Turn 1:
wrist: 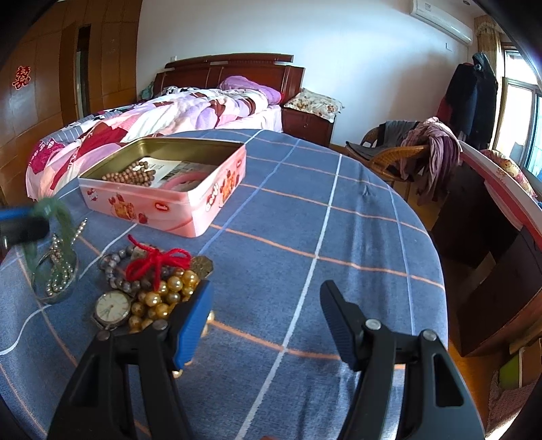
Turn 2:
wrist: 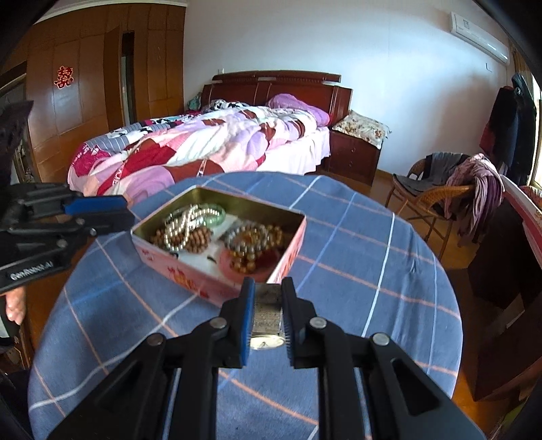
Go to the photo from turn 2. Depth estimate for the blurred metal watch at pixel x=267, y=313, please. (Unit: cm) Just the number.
10.9
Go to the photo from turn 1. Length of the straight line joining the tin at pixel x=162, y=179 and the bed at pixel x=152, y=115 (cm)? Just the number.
72.2
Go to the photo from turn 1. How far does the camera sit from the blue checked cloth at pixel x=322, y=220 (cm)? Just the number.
21.8
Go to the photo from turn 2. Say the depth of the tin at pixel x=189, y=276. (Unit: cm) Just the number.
20.2
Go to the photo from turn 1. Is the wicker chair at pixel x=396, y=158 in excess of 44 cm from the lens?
Yes
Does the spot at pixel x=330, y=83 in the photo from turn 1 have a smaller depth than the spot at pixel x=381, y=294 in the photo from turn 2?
No
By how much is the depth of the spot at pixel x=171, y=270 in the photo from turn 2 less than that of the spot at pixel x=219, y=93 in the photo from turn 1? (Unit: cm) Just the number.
130.6
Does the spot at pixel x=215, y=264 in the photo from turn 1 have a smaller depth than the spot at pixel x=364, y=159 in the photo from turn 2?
Yes
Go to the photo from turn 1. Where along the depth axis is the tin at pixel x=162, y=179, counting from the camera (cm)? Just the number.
26.3
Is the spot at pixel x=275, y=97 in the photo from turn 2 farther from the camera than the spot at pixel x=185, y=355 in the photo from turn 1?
Yes
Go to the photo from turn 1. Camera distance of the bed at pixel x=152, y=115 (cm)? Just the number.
71.5
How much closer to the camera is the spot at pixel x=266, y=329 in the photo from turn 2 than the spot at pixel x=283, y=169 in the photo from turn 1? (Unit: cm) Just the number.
20.0
